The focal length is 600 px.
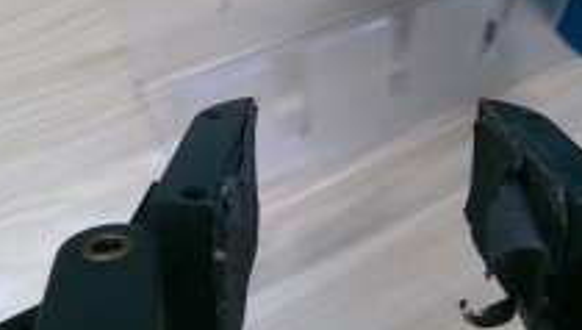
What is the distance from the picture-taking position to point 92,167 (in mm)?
222

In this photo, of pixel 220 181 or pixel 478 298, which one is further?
pixel 478 298

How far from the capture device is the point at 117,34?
25.9cm

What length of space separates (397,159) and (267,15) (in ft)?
0.251

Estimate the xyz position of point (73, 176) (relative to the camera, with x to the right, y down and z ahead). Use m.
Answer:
(-0.078, 0.004, 0.220)

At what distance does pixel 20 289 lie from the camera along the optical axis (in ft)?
0.647

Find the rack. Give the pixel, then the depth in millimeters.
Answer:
(311, 51), 163 millimeters

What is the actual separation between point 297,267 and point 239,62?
0.299 feet

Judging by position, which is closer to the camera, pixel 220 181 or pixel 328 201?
pixel 220 181

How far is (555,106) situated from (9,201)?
0.211 meters

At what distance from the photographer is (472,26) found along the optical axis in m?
0.193

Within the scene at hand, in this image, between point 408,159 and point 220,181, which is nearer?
point 220,181

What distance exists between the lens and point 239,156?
0.091 m

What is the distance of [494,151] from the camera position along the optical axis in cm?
10.1

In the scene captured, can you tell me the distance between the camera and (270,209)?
214mm

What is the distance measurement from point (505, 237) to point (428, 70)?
125mm

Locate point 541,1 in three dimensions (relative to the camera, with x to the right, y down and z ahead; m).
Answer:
(0.087, -0.057, 0.201)

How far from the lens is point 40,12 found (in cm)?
26.5
